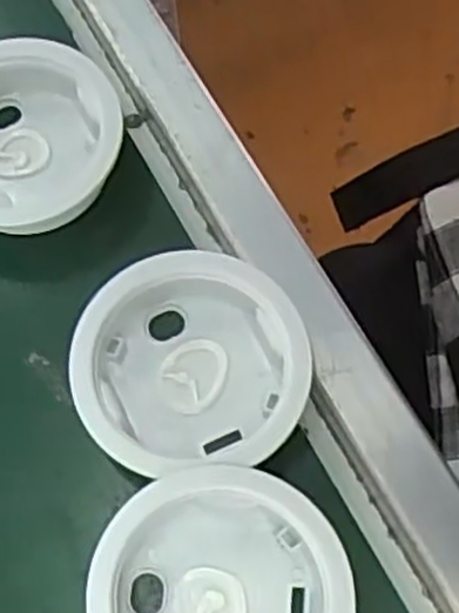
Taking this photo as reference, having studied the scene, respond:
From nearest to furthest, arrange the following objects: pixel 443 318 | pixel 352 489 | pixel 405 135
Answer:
pixel 352 489, pixel 443 318, pixel 405 135

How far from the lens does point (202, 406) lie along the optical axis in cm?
28.0

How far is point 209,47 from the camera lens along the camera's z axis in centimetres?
126.9

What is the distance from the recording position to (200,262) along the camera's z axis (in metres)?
0.28

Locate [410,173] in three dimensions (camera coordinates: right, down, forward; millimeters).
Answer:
(94, -69, 465)

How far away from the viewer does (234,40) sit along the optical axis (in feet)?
4.19

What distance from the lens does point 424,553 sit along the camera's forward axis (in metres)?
0.26

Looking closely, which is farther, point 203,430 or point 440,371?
point 440,371

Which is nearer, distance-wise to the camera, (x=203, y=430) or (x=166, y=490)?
(x=166, y=490)

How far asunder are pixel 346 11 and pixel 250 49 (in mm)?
161

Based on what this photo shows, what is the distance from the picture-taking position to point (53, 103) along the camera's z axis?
1.084ft

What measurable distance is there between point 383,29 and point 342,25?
6.9cm

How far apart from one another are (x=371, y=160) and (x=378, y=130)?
44 mm

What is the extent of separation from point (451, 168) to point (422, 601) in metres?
0.25

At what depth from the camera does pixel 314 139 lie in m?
1.23

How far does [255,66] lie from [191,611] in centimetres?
112.3

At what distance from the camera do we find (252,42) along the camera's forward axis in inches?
50.54

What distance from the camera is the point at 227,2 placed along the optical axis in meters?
1.26

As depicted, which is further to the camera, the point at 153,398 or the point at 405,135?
the point at 405,135

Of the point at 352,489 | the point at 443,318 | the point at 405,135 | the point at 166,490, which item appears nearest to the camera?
the point at 166,490

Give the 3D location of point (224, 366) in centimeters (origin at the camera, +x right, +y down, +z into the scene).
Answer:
(-0.2, 2.0, 28.6)

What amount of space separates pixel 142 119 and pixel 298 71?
1010 mm

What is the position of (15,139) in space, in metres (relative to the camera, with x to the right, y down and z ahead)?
(-0.079, -0.062, 0.321)
